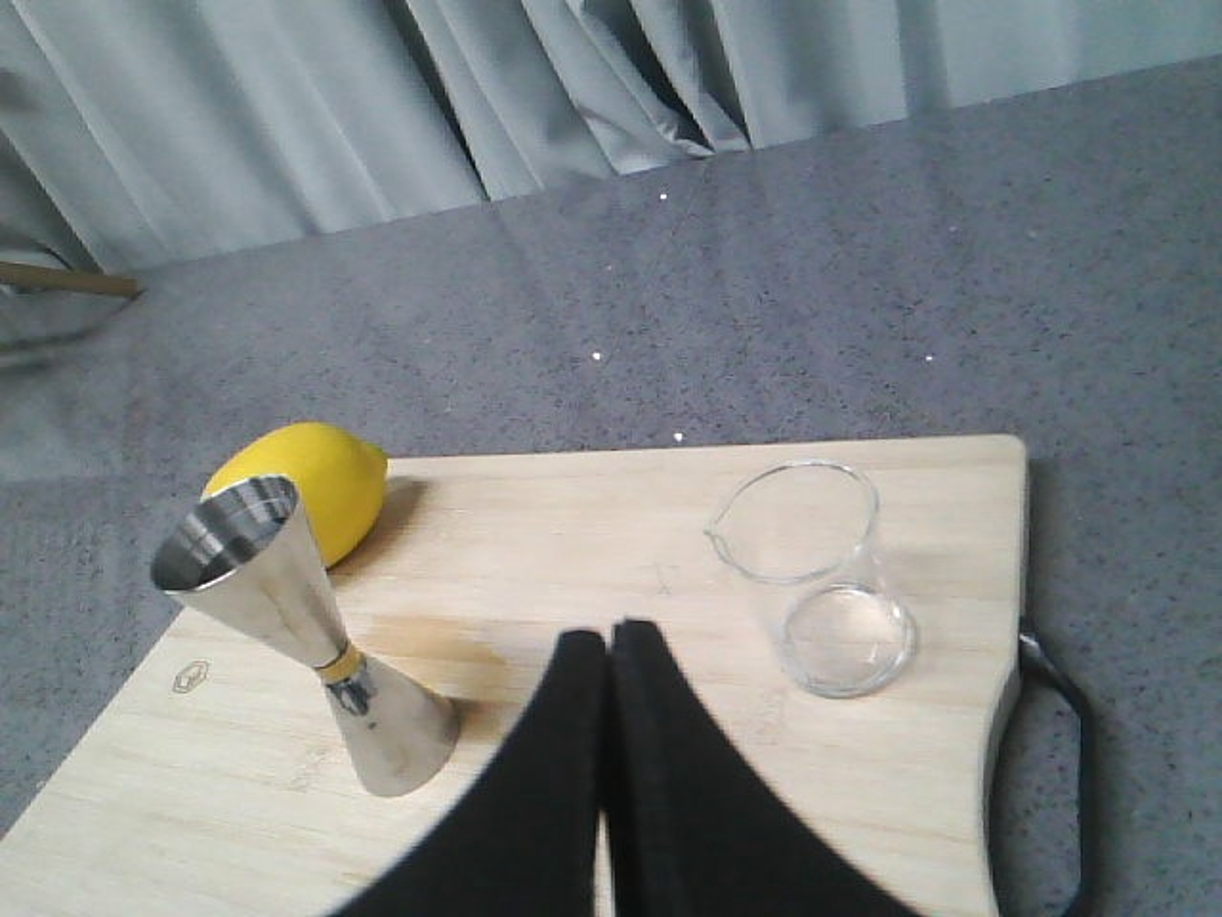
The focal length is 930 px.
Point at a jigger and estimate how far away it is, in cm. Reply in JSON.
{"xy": [239, 562], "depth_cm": 28.7}
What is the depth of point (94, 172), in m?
0.895
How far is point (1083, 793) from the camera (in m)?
0.254
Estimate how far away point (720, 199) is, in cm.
62.6
